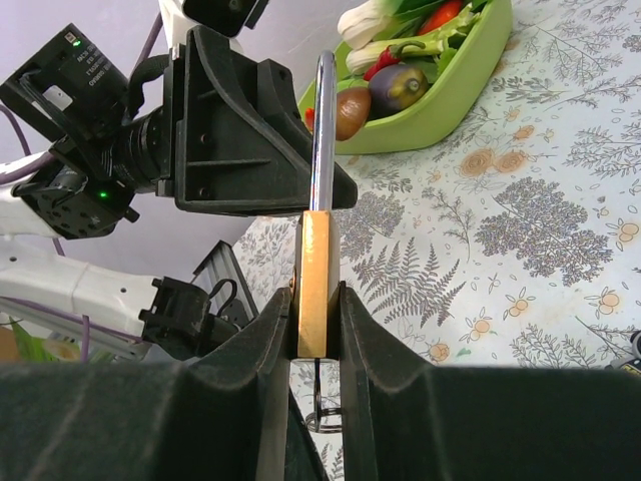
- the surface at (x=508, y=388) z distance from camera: 1.3 in
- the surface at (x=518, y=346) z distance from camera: 12.0 in
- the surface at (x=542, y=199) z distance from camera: 14.1 in
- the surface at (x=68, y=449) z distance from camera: 1.2 in
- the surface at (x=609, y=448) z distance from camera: 1.2 in
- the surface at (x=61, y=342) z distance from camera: 37.8 in
